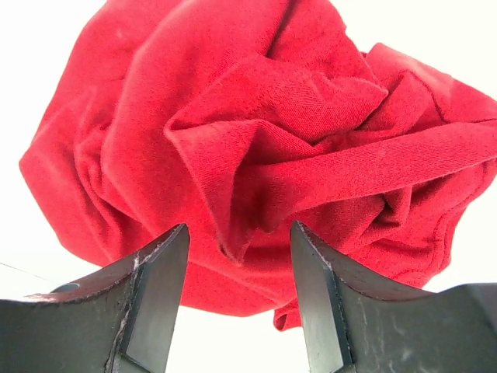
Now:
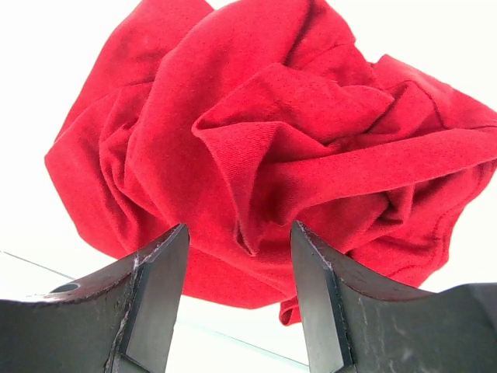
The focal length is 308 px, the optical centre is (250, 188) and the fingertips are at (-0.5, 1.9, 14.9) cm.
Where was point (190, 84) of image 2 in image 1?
[164, 81]
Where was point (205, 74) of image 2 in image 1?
[180, 70]
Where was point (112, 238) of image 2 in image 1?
[94, 246]
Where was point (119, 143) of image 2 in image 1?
[95, 145]
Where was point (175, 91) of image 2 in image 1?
[148, 89]
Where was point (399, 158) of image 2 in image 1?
[395, 157]
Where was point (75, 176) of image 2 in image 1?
[52, 180]
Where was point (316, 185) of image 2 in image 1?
[304, 188]
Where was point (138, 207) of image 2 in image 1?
[120, 213]
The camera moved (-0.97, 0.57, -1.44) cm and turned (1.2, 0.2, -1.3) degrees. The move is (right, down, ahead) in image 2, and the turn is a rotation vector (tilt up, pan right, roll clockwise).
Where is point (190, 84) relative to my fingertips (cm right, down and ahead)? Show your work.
Same point in image 1: (164, 81)
Lens distortion: small
Corrected for the turn = (164, 81) rotated by (-1.2, -0.2, 1.3) degrees = (166, 86)
Shift in x = 166 - 190 = -24 px
Pixels from centre = 166 - 250 = -84 px
Depth = (focal length · move right - pixels from centre · move ahead) / shift = (308 · (-0.97) - (-84) · (-1.44)) / (-24) = (-298.76 - 120.96) / (-24) = -419.72 / (-24) = 17.5 cm
Right of the camera = (x - centre x) · depth / focal length = (190 - 250) · 17.5 / 308 = -3.4 cm
Down from the camera = (y - centre y) · depth / focal length = (84 - 188) · 17.5 / 308 = -5.9 cm
Offset = (right, down, depth) - fingertips = (-3.4, -5.9, 17.5) - (-0.5, 1.9, 14.9) = (-2.9, -7.8, 2.6) cm
Between the fingers? no
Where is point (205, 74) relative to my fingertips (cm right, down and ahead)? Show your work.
Same point in image 1: (180, 70)
Lens distortion: small
Corrected for the turn = (180, 70) rotated by (-1.2, -0.2, 1.3) degrees = (182, 76)
Shift in x = 182 - 205 = -23 px
Pixels from centre = 182 - 250 = -68 px
Depth = (focal length · move right - pixels from centre · move ahead) / shift = (308 · (-0.97) - (-68) · (-1.44)) / (-23) = (-298.76 - 97.92) / (-23) = -396.68 / (-23) = 17.2 cm
Right of the camera = (x - centre x) · depth / focal length = (205 - 250) · 17.2 / 308 = -2.5 cm
Down from the camera = (y - centre y) · depth / focal length = (74 - 188) · 17.2 / 308 = -6.4 cm
Offset = (right, down, depth) - fingertips = (-2.5, -6.4, 17.2) - (-0.5, 1.9, 14.9) = (-2.0, -8.3, 2.3) cm
Between the fingers? no
